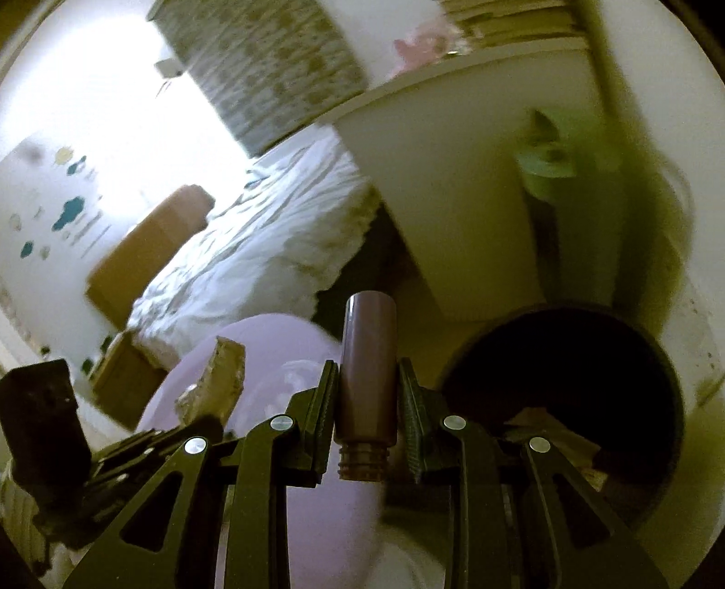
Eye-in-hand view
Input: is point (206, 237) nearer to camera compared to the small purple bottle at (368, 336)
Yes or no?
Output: No.
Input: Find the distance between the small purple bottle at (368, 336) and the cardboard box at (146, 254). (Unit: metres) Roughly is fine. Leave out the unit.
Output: 2.78
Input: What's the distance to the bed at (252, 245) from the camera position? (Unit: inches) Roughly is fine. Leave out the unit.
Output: 39
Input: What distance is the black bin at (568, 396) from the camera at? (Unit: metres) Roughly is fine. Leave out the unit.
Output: 0.33
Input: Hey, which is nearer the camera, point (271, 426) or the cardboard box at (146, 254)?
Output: point (271, 426)
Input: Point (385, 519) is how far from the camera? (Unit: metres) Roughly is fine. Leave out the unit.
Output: 0.17
